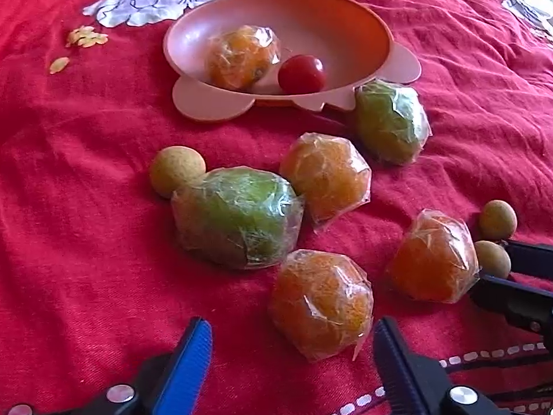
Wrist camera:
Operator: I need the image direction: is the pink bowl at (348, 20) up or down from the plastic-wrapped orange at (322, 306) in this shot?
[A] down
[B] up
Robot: [B]
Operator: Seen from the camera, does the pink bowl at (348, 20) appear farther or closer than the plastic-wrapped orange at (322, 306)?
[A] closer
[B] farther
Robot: [B]
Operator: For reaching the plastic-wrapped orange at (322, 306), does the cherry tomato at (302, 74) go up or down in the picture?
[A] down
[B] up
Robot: [A]
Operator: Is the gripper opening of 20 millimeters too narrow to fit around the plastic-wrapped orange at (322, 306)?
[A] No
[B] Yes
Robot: [B]
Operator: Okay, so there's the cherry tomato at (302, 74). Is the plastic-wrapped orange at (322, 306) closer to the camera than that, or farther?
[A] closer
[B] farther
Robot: [A]
